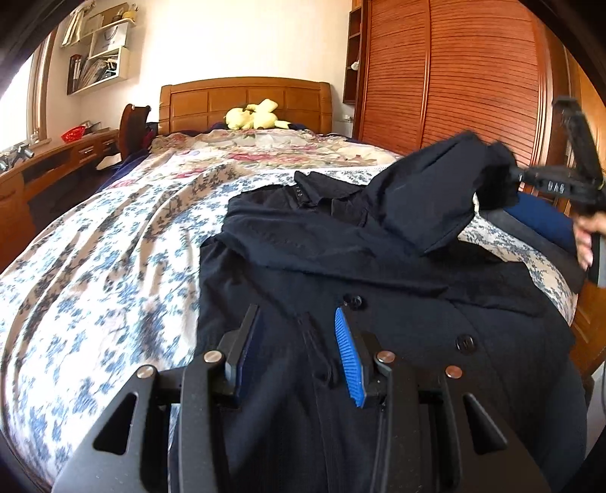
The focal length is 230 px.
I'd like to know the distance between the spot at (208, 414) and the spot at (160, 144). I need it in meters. 1.628
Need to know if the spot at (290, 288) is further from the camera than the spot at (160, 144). No.
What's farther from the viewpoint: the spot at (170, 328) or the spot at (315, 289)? spot at (315, 289)
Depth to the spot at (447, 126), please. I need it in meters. 0.858
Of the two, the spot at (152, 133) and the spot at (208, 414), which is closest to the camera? spot at (208, 414)
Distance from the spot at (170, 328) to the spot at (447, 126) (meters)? 1.281
